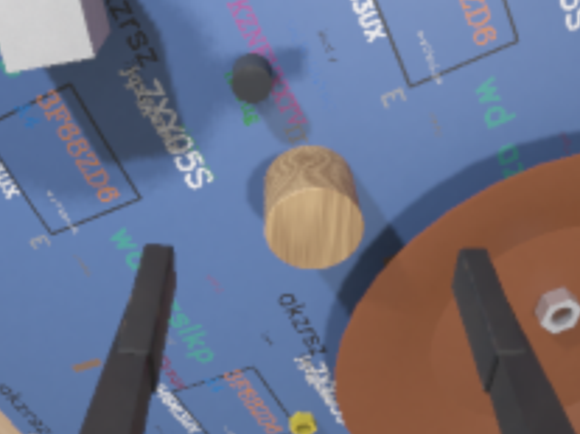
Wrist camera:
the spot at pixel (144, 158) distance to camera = 0.286m
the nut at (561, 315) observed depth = 0.336m
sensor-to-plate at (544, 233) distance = 0.311m
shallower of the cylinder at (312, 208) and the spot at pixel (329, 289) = the cylinder at (312, 208)
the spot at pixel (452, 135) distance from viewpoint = 0.286m
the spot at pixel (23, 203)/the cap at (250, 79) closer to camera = the cap at (250, 79)
